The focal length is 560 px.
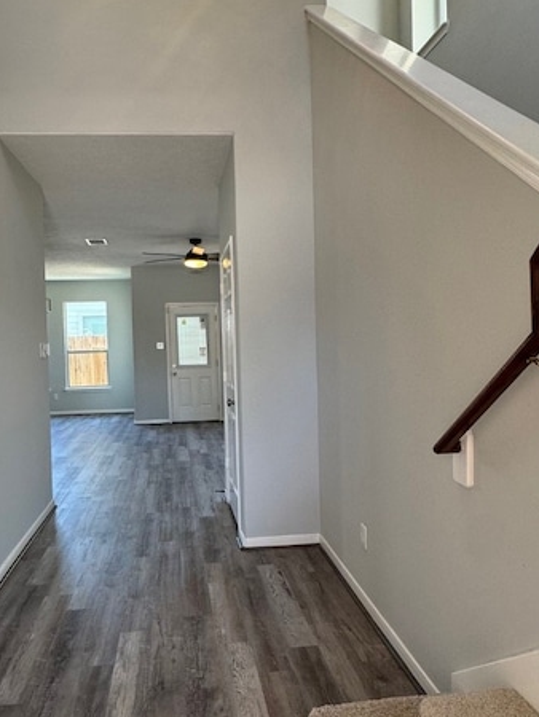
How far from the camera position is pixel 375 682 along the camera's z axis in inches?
86.0

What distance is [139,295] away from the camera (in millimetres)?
9263

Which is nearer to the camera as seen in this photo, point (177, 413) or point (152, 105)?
point (152, 105)

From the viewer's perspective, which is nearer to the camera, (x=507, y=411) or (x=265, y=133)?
(x=507, y=411)

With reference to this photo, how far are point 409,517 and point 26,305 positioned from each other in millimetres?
2909

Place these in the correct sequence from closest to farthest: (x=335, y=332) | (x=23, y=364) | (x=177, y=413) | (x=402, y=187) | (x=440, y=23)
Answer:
1. (x=402, y=187)
2. (x=335, y=332)
3. (x=23, y=364)
4. (x=440, y=23)
5. (x=177, y=413)

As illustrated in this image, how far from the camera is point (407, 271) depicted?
84.8 inches

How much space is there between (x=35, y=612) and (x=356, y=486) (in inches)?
68.4

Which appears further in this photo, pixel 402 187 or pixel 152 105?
pixel 152 105

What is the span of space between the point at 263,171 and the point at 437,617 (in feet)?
8.47

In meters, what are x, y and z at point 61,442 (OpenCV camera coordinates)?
(-2.99, 1.19, 7.80)

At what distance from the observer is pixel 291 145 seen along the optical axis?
3475 mm

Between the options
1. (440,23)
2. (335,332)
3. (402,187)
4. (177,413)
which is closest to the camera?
(402,187)

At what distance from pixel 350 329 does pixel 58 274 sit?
8.29 meters

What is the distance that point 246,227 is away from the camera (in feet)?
11.3

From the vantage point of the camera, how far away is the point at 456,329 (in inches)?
71.5

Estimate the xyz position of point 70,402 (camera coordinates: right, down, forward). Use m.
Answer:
(-3.90, 0.85, 10.67)

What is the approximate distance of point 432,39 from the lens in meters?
4.55

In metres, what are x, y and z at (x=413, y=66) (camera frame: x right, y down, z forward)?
(0.50, -1.05, 2.07)

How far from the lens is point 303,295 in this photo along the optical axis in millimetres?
3539

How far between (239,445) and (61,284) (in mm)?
8087

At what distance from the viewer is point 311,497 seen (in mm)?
3615

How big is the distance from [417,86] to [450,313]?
2.48ft
